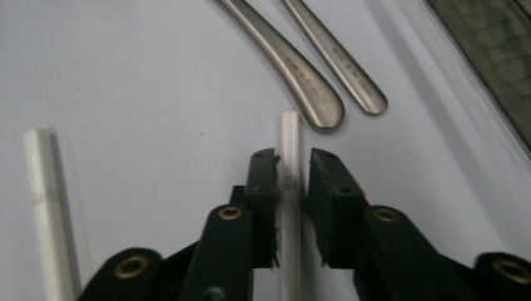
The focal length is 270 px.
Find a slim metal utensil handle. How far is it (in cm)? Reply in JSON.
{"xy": [360, 85], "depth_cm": 12.5}
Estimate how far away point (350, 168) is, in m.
0.115
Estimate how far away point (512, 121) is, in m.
0.120
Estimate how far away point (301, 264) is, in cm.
10.4
